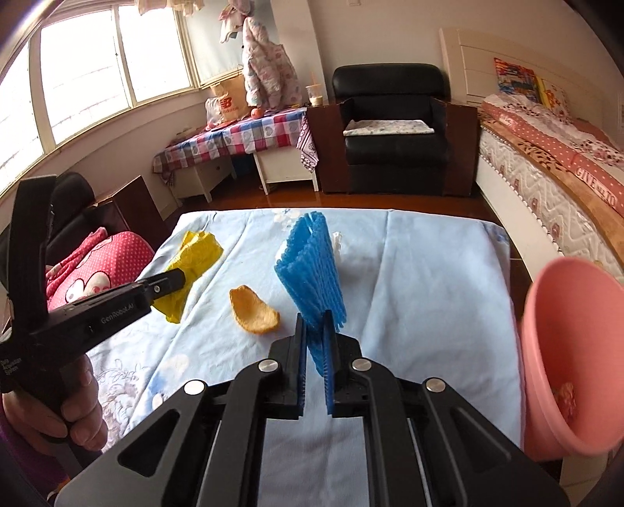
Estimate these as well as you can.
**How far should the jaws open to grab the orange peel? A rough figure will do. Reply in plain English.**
That'd be about 4 centimeters.

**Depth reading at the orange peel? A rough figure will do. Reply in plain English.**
About 24 centimeters from the camera.

